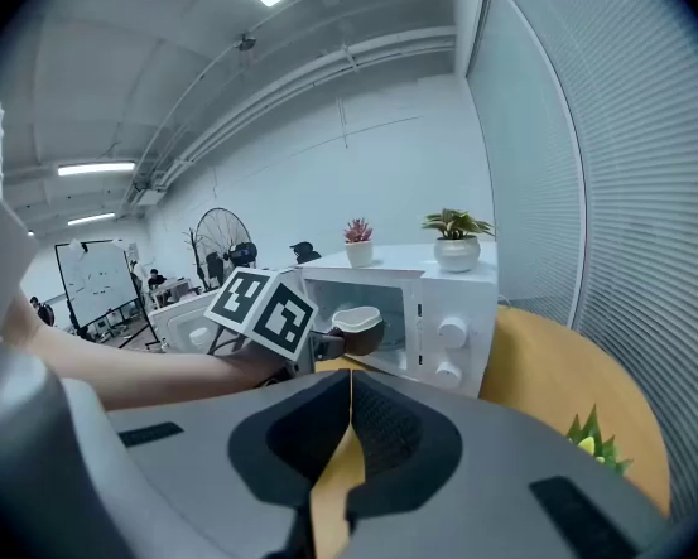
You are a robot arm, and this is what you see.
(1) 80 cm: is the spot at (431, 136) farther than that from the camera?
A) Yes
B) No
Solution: A
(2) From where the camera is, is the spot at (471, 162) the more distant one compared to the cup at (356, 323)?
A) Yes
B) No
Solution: A
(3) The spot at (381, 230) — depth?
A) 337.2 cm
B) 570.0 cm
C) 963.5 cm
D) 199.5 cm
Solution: D
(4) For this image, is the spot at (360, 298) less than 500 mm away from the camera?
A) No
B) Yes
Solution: A
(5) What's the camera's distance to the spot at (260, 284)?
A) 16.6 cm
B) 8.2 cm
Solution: A
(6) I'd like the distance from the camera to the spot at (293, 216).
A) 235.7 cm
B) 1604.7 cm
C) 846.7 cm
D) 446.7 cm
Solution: A
